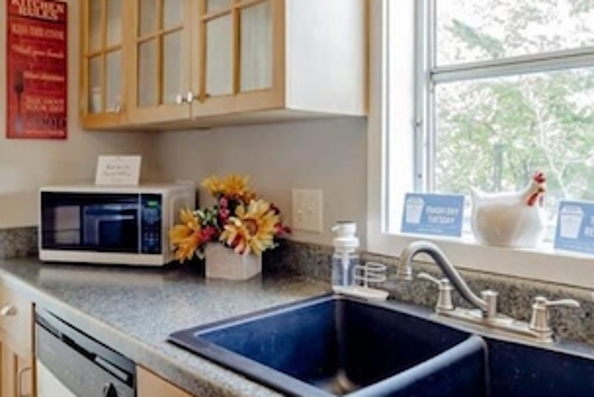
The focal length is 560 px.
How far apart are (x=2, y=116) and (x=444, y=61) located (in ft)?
4.89

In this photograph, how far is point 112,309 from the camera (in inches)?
52.4

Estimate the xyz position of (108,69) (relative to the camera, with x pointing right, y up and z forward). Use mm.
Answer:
(-684, 471, 1994)

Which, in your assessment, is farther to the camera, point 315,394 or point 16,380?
point 16,380

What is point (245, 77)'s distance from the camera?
1.42 m

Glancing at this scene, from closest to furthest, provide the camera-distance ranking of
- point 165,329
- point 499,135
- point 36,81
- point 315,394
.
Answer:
point 315,394 → point 165,329 → point 499,135 → point 36,81

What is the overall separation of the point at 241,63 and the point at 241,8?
14cm

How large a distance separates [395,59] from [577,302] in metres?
0.73

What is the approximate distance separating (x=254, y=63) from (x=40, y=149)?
1.07m

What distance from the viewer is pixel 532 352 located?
1060mm

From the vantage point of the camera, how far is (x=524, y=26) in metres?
1.36

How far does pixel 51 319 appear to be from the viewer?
4.83 ft

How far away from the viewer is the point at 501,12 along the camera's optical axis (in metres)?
1.39

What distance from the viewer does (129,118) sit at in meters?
1.87

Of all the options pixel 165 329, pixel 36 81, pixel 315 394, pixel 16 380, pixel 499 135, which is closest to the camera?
pixel 315 394

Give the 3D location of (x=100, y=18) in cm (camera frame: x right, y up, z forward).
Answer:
(-72, 66, 200)

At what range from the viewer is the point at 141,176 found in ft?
7.88

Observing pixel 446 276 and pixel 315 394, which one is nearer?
pixel 315 394

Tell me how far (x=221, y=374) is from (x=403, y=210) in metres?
0.72

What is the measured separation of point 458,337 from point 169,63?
112 cm

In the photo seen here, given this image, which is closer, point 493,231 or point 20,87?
point 493,231

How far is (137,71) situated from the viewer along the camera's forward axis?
182cm

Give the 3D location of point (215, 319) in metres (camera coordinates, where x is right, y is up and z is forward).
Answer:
(-0.18, -0.26, 1.23)
